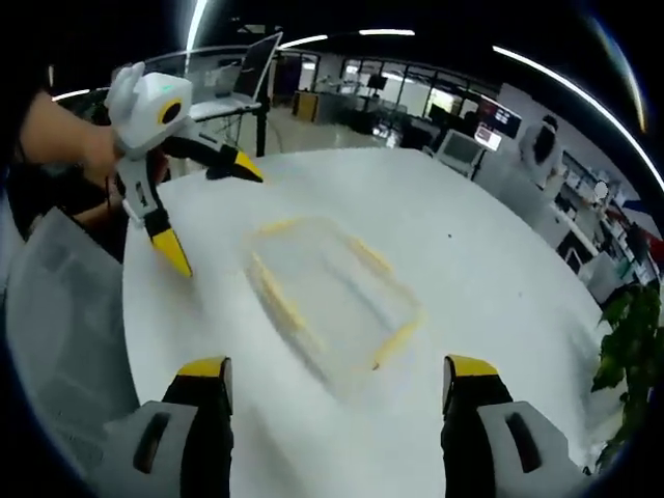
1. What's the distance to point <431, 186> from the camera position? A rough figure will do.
64 centimetres
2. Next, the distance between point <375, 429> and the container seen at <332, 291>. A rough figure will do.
18 centimetres
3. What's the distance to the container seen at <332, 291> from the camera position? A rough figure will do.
28 centimetres
